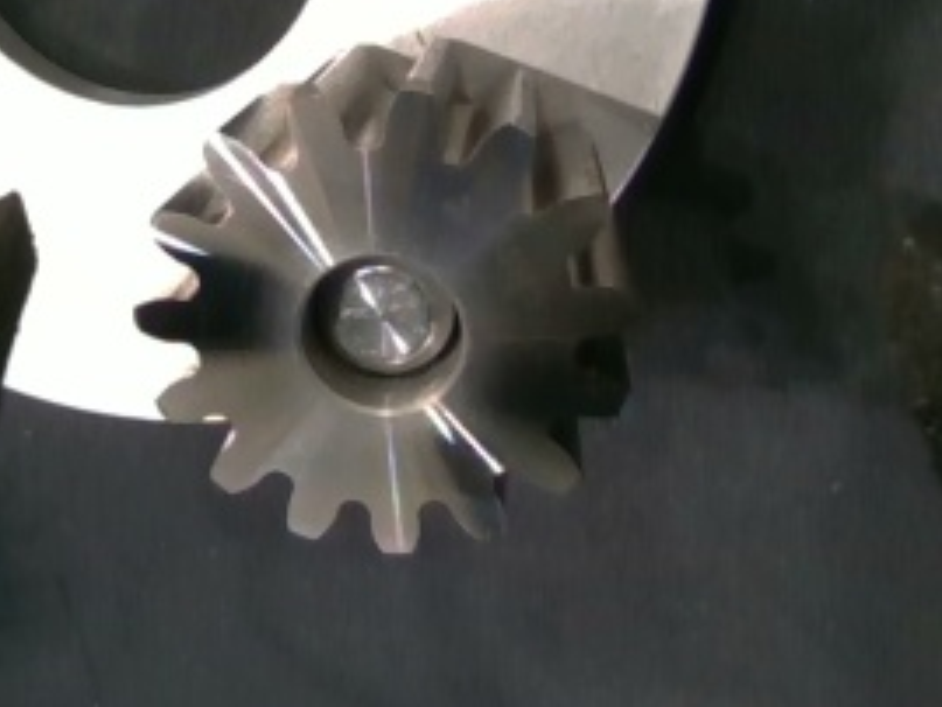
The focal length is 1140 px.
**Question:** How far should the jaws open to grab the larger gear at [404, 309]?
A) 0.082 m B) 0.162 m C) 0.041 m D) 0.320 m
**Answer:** C

